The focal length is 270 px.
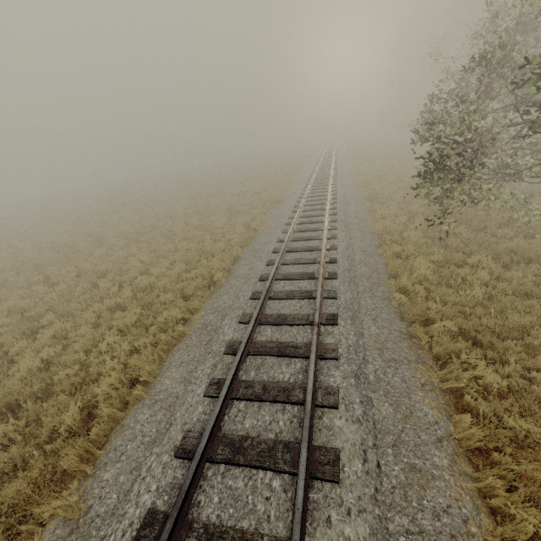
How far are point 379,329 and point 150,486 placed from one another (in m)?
5.19

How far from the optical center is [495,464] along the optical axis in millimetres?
4016

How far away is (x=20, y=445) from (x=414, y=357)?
7.92 m

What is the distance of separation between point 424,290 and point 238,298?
5.36 meters

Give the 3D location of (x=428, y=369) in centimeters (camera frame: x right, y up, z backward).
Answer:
(311, -196, -533)

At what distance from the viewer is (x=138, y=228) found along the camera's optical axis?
18703mm

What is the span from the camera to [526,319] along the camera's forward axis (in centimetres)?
595

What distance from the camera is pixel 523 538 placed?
313 centimetres

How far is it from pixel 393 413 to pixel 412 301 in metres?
3.85

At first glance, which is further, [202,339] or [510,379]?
[202,339]

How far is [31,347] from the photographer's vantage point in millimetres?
7930

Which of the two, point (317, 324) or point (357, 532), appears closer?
point (357, 532)

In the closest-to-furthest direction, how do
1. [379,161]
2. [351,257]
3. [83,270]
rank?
[351,257]
[83,270]
[379,161]

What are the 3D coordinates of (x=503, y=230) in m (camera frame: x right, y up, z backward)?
(8.99, 1.55, -10.44)

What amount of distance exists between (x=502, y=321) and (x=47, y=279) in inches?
702

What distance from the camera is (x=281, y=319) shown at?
22.3ft

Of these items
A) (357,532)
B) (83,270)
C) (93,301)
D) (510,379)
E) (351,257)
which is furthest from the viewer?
(83,270)

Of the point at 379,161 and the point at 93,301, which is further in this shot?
the point at 379,161

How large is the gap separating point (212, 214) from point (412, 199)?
12.8 meters

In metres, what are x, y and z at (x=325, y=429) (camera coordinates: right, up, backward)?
(0.87, -2.52, -4.27)

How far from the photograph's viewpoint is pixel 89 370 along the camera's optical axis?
7301 millimetres
